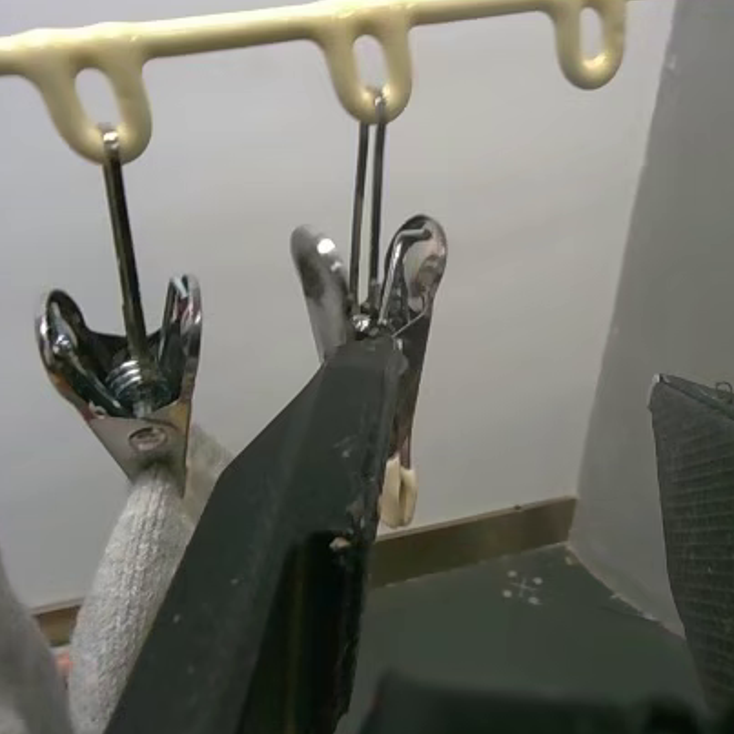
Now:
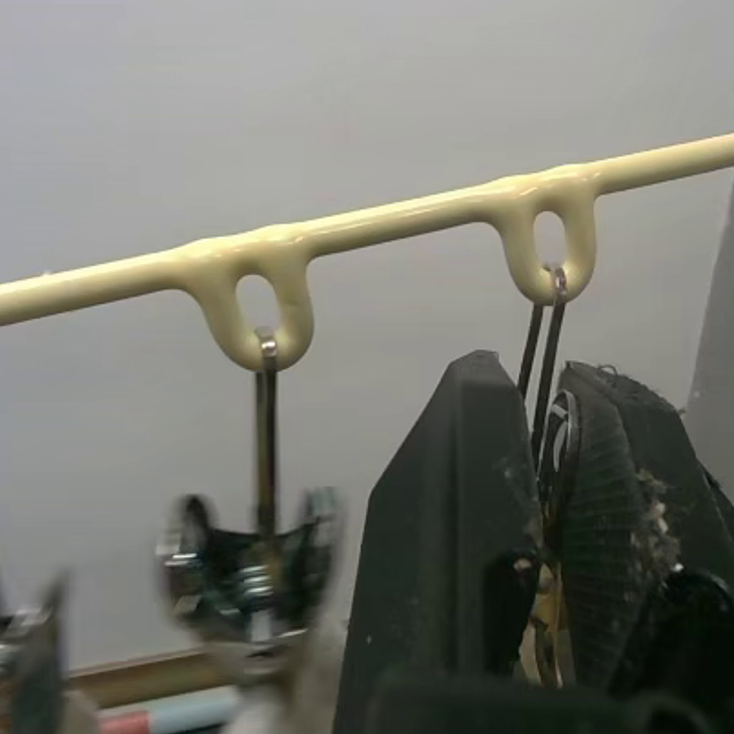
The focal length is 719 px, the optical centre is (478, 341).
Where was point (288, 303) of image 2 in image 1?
moved
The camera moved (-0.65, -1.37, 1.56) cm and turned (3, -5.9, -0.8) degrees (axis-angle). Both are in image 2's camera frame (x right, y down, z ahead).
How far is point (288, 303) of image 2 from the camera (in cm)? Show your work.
In image 1: it moved, so can't triangulate
Depth by eye ≈ 11.6 cm
